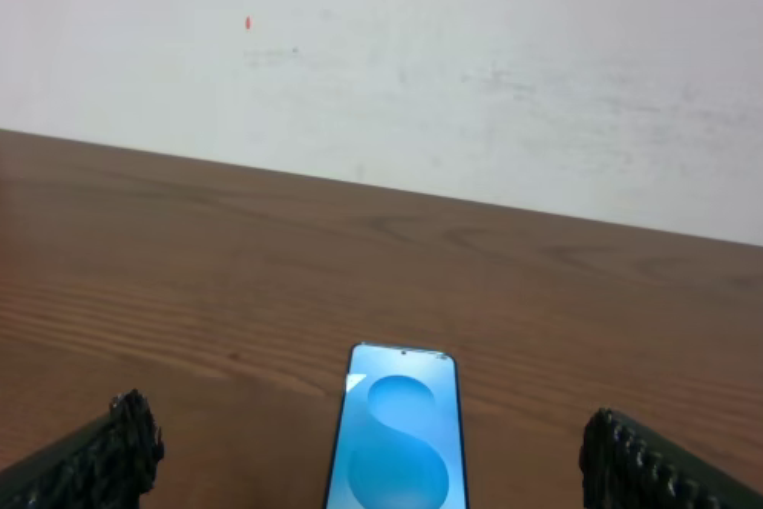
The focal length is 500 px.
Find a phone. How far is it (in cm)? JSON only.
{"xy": [399, 488], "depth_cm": 26.2}
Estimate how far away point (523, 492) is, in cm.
27.8
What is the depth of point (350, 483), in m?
0.261
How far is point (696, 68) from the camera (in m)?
0.521
